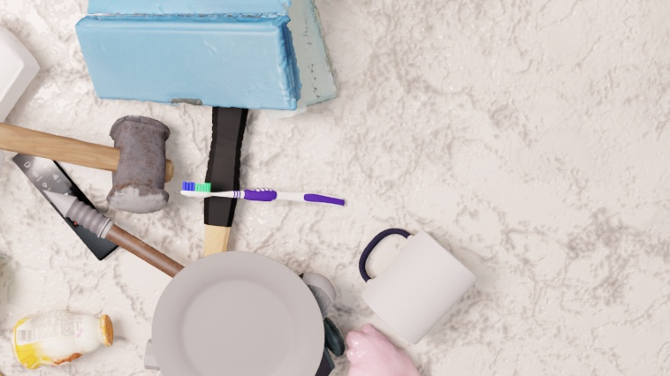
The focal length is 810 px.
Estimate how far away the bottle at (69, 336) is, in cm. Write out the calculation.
Edge pixels: (12, 344), (112, 327)
Physical span ≈ 11.4 cm
Span in the image = sqrt((112 - 12)^2 + (344 - 327)^2) = 101 px
Distance = focal length * physical span / span in the image = 810 * 11.4 / 101 = 91.4 cm
